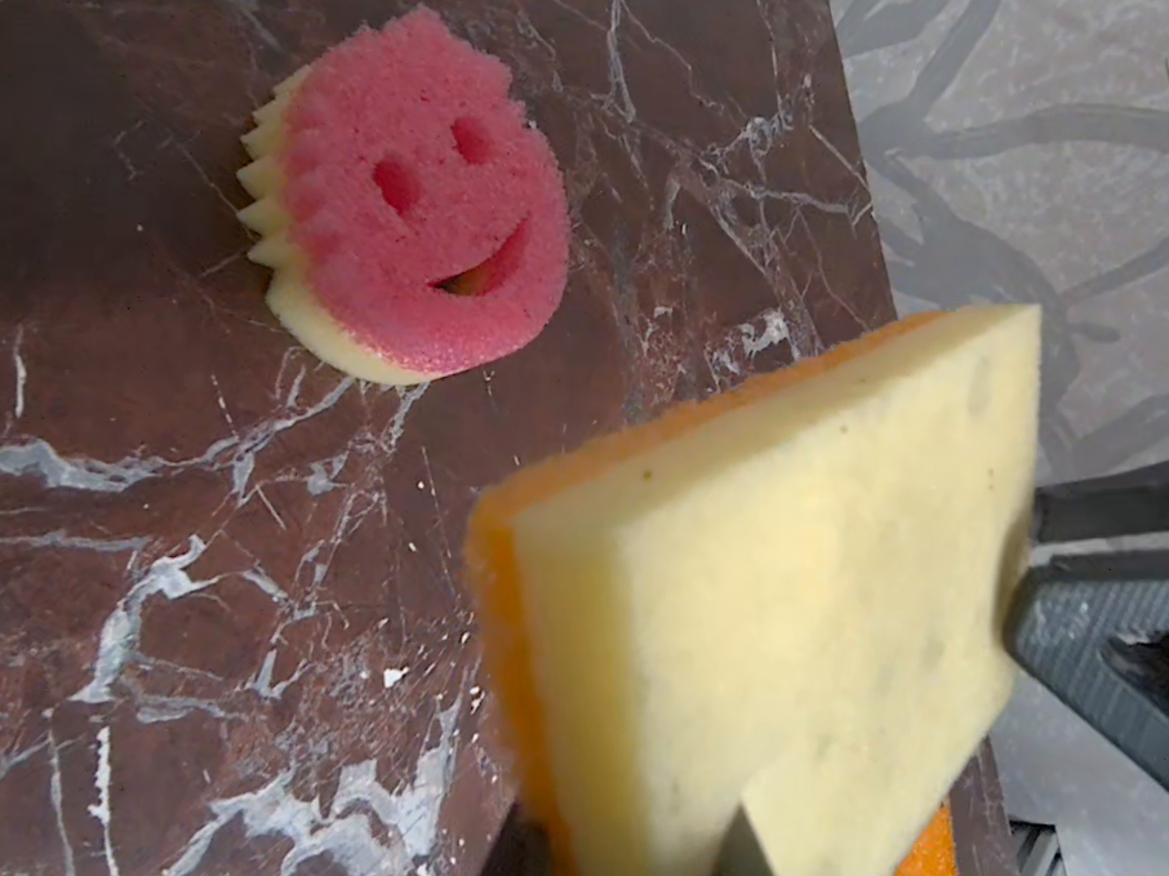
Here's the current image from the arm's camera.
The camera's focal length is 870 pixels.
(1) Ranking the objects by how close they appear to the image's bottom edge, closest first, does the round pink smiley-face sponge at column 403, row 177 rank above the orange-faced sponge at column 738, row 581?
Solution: no
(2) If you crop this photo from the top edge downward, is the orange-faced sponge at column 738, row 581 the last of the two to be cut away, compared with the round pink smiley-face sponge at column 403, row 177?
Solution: yes
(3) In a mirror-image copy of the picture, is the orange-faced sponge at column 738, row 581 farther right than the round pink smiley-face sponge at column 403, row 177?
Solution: no
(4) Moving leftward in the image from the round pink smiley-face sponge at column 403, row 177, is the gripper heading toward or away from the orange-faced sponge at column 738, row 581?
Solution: away from
